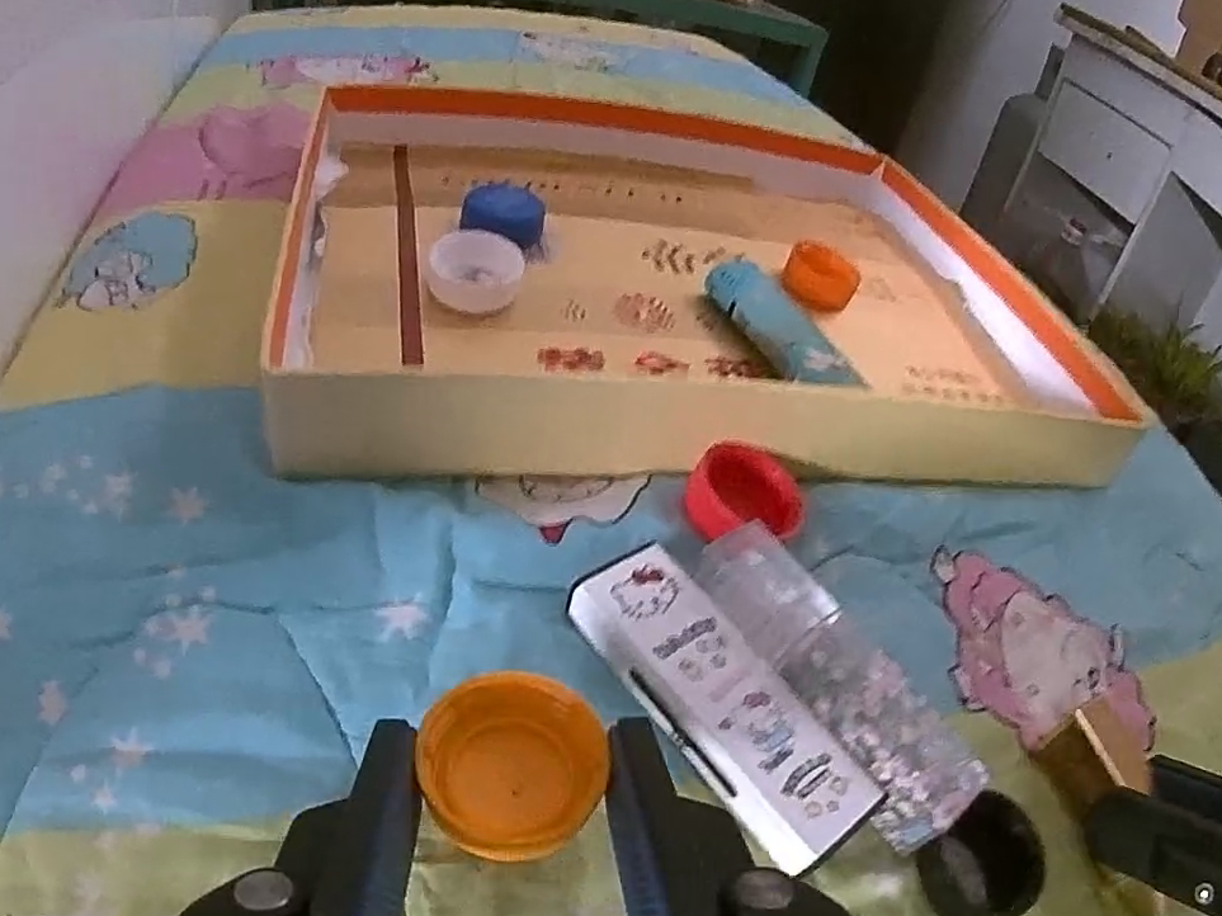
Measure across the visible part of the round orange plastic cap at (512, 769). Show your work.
Physical size: about 3.1 cm
Edge pixels: (512, 671), (512, 863)
Size in the image = 863 - 671 = 192 px
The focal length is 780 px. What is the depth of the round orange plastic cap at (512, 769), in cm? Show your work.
Distance = focal length * physical size / size in the image = 780 * 3.1 / 192 = 12.6 cm
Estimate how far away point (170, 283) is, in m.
0.24
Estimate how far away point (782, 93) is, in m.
0.56
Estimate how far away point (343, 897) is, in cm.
7.9
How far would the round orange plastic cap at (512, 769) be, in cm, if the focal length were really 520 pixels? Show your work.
Distance = focal length * physical size / size in the image = 520 * 3.1 / 192 = 8.4 cm
